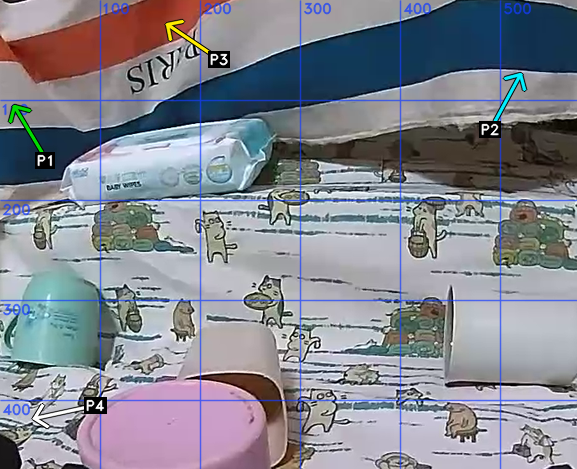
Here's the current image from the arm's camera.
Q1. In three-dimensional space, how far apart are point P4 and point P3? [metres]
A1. 0.439

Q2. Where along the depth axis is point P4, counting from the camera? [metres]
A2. 0.366

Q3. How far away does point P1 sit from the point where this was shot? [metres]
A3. 0.513

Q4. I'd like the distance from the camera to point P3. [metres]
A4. 0.555

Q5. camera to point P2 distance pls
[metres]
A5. 0.392

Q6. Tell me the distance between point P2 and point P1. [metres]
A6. 0.514

